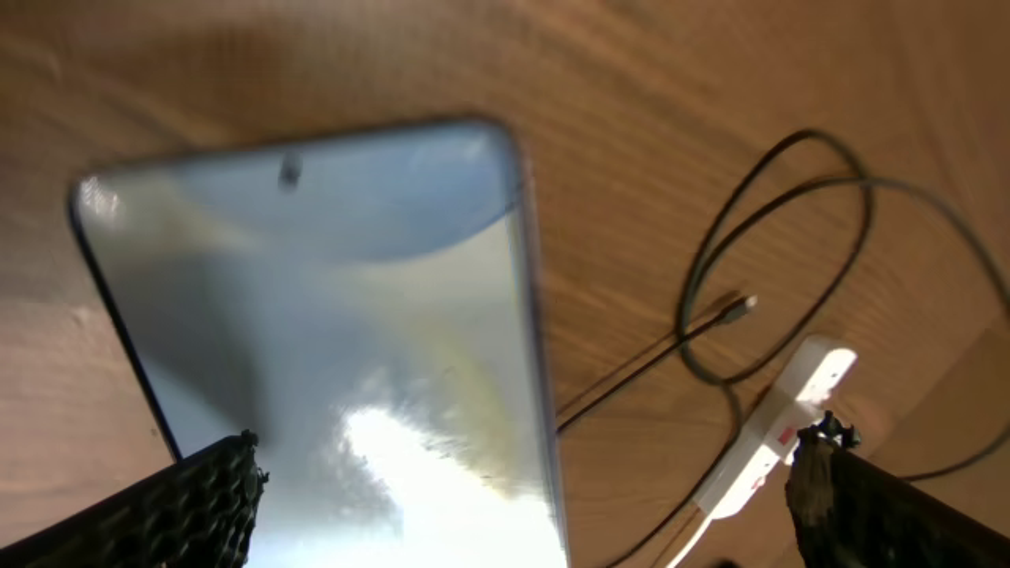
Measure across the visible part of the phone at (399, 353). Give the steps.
True size ≈ 18.8 cm
Edge pixels: (141, 380), (540, 339)
Size in pixels = sqrt((540 - 141)^2 + (380 - 339)^2) = 401 px
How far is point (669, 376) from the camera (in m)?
0.379
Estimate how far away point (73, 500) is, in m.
0.216
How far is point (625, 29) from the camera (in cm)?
22.0
